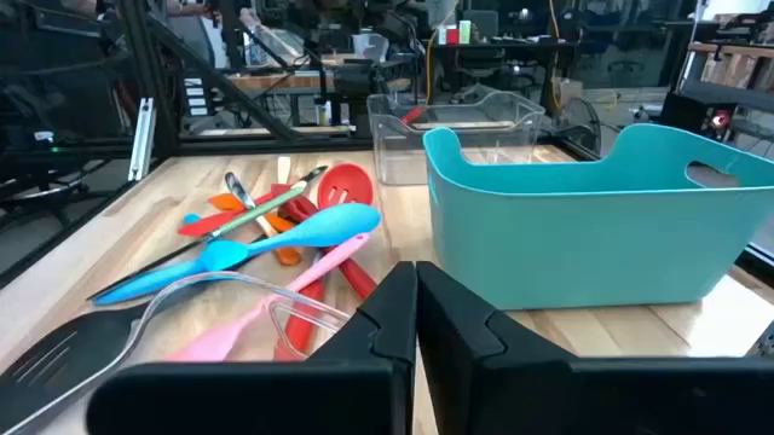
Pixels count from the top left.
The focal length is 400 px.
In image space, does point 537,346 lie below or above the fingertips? Below.
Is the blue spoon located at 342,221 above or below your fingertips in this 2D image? Above.
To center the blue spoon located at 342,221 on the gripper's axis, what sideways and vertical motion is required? 5.3 cm to the left, then 9.0 cm down.
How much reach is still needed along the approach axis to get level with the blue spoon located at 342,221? 27.7 cm.
